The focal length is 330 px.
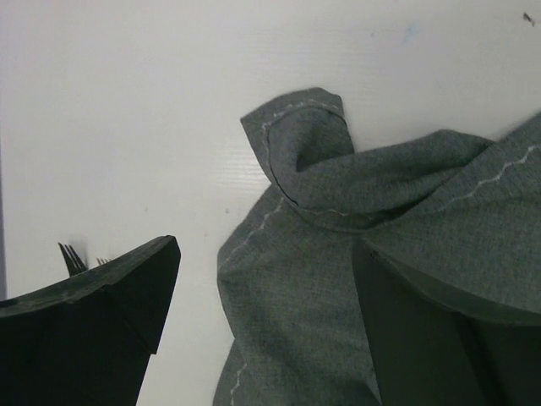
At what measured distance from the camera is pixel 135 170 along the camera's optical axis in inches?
13.48

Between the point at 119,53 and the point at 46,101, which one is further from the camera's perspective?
the point at 46,101

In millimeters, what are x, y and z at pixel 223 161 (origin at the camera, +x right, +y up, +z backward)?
(-48, 43, -317)

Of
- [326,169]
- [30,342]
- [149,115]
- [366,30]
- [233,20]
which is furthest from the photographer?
[149,115]

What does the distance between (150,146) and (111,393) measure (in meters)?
0.279

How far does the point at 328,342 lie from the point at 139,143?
0.272 metres

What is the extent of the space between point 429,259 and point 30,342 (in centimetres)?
28.3

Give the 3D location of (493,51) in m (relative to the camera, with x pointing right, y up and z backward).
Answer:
(0.170, 0.120, -0.253)

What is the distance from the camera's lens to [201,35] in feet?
1.015

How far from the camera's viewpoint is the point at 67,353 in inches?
2.84

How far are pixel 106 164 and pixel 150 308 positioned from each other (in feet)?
0.920

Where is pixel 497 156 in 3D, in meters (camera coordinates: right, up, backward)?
(0.169, 0.037, -0.248)

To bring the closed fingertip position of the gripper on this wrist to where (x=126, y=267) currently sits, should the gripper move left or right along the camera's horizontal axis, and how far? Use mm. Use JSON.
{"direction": "left", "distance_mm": 41}

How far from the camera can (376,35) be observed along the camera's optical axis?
0.894 feet

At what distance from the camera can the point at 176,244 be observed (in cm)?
14.9

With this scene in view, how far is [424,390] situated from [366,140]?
9.15 inches

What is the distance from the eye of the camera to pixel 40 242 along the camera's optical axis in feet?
1.263

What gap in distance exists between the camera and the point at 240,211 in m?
0.319

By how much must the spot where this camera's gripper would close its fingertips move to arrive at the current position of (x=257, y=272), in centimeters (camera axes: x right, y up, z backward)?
(-1.2, -4.8, -17.0)

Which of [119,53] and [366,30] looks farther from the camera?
[119,53]

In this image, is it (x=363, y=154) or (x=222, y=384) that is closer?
(x=363, y=154)

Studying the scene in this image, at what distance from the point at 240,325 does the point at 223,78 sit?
236mm

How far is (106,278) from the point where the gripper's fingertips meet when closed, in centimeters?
7.1

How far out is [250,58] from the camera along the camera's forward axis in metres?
0.300

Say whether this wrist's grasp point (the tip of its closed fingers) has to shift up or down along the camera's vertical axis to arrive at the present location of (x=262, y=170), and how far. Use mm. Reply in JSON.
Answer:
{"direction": "up", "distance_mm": 49}

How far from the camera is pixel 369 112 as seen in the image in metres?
0.280

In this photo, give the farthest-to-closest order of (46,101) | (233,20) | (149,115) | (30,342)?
(46,101), (149,115), (233,20), (30,342)
